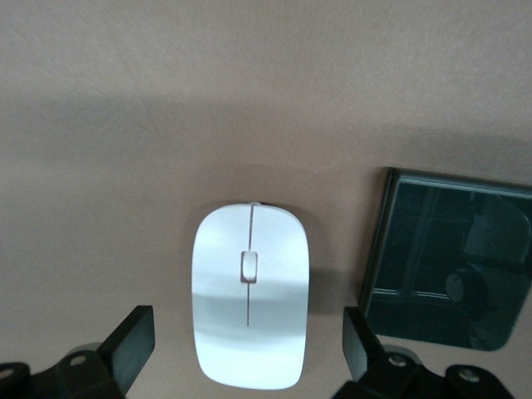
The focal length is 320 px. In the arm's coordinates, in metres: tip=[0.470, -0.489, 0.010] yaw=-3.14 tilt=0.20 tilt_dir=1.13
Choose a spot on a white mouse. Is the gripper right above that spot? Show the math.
White mouse: at (249, 296)
Going straight down, the gripper lands at: (248, 324)
Error right in the picture ≈ 0.003 m
Error up in the picture ≈ 0.021 m
Picture right, in the arm's axes = (cos(yaw), sin(yaw)) = (cos(-3.14), sin(-3.14)) = (-1.000, -0.002)
Picture up, in the arm's axes = (-sin(yaw), cos(yaw)) = (0.002, -1.000)
Move = error right × picture right + error up × picture up = 0.003 × (-1.000, -0.002) + 0.021 × (0.002, -1.000) = (-0.003, -0.021) m
Goal = tip + move = (0.470, -0.489) + (-0.003, -0.021) = (0.467, -0.510) m
Distance to move = √((-0.003)² + (-0.021)²) = 0.021 m
Lined up (within 0.02 m)? 0.021 ≥ 0.02, so no
